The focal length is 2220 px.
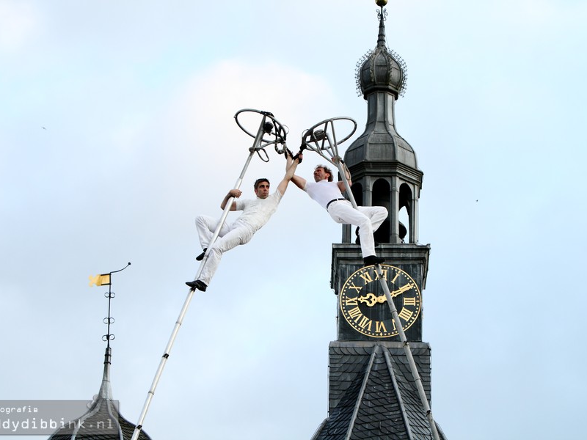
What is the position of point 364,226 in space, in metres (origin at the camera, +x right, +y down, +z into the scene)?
(1.16, 0.11, 36.19)

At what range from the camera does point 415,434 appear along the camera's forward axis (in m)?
59.1

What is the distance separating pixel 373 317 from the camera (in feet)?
201

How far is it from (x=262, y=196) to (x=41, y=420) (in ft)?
44.1

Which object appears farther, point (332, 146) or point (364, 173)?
point (364, 173)

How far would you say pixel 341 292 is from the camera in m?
61.4

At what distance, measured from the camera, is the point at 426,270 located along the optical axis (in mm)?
62637

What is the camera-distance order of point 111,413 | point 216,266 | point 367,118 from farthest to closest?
1. point 367,118
2. point 111,413
3. point 216,266

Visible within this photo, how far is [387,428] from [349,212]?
23.6m

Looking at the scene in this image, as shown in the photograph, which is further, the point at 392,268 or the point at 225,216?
the point at 392,268

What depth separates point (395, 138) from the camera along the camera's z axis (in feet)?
211

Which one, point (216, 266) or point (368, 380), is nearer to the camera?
point (216, 266)

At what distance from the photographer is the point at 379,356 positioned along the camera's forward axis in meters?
61.2

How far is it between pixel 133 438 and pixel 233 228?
4143mm

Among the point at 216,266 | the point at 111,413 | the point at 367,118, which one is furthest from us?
the point at 367,118

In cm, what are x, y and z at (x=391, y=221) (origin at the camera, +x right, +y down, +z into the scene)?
(276, 5, 6245)

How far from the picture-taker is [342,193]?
129ft

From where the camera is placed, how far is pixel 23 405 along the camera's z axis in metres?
48.2

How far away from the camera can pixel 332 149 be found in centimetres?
3678

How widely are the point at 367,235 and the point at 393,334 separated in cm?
2541

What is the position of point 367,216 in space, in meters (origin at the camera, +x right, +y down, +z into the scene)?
(1.21, -0.05, 36.47)

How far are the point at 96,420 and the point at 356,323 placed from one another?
10.4 meters

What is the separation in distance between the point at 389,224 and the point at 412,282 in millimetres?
2070
